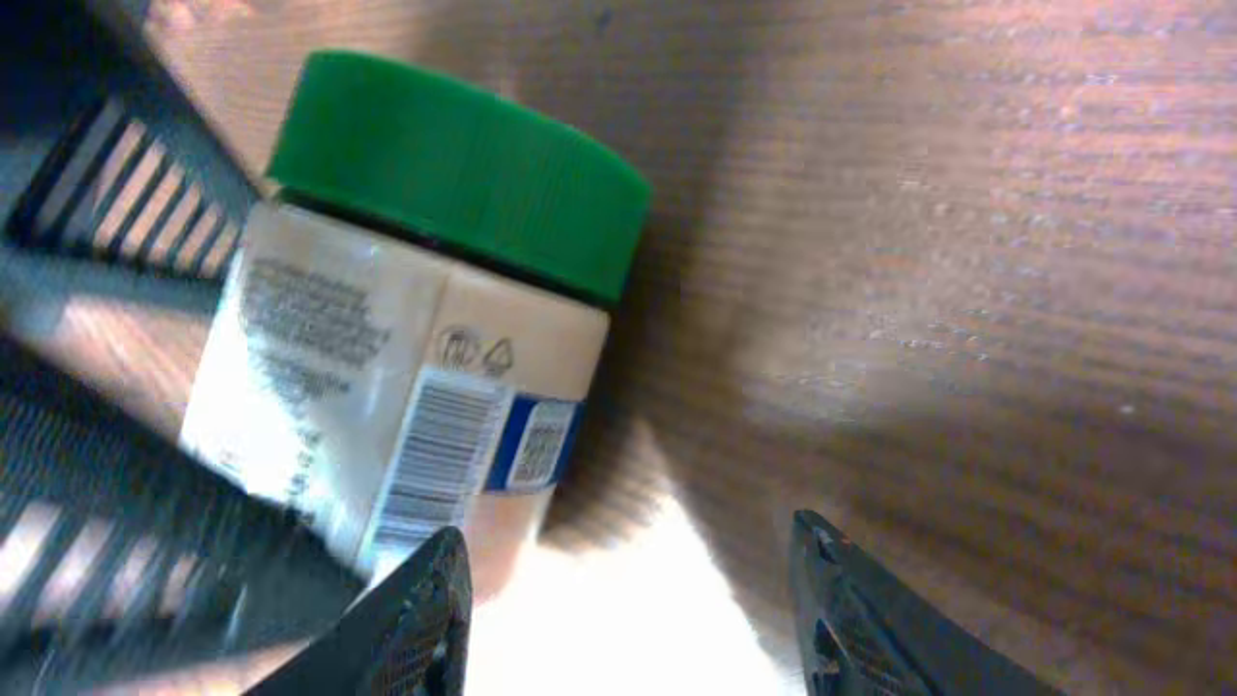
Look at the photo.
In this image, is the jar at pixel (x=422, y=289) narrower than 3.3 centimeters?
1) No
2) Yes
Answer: 1
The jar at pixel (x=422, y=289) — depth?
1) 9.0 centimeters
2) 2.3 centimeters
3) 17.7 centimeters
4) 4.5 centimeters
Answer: 1
